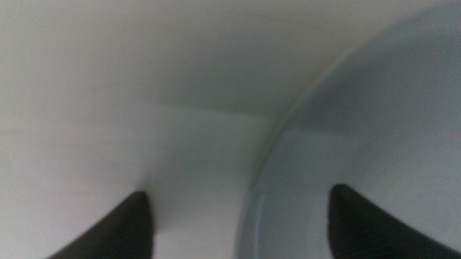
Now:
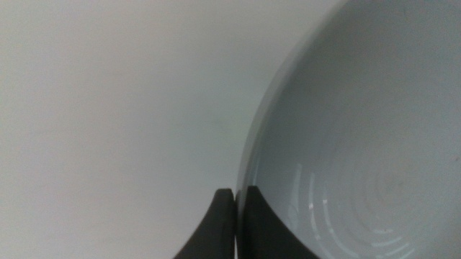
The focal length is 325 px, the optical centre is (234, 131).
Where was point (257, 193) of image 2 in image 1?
on the gripper
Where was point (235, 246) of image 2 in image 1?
on the gripper
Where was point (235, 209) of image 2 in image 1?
on the gripper
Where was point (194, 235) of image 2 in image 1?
on the gripper
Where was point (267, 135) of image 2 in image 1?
moved
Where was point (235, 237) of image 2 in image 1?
on the gripper
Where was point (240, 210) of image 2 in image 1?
on the gripper
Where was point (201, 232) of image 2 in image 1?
on the gripper
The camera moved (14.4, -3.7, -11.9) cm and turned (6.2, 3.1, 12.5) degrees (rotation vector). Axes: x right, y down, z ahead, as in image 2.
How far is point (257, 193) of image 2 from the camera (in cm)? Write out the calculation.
Same point in image 1: it moves with the camera, so can't triangulate
Estimated depth ≈ 10.9 cm
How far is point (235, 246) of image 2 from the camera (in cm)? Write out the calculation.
Same point in image 1: it moves with the camera, so can't triangulate
Estimated depth ≈ 10.3 cm
